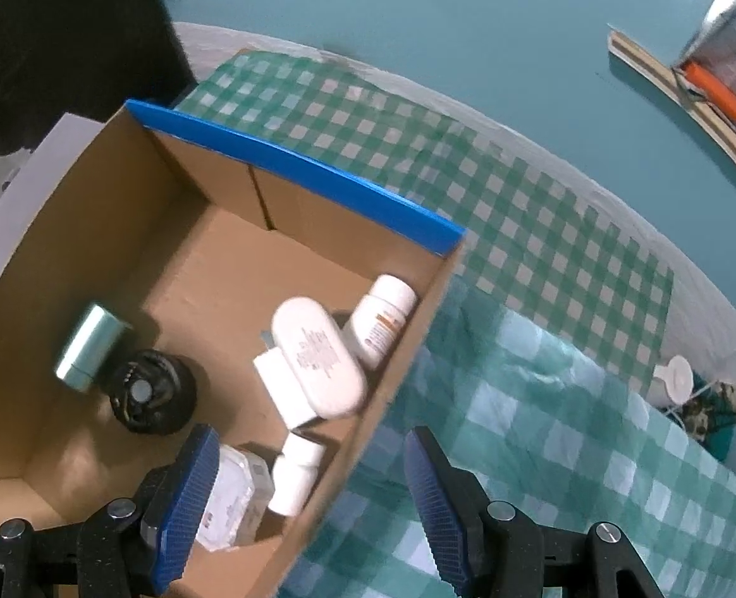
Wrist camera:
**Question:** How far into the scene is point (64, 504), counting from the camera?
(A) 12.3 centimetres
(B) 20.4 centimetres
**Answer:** B

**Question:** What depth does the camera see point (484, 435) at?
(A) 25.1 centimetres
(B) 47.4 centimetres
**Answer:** A

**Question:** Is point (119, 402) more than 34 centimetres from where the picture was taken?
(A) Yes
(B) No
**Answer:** B

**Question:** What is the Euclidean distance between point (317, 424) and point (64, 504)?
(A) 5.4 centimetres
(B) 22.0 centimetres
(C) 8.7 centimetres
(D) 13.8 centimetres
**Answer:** B

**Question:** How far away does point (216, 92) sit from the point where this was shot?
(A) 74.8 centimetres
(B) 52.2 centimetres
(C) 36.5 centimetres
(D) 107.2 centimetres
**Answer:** A

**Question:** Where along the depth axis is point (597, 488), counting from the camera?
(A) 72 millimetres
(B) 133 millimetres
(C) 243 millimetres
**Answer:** C

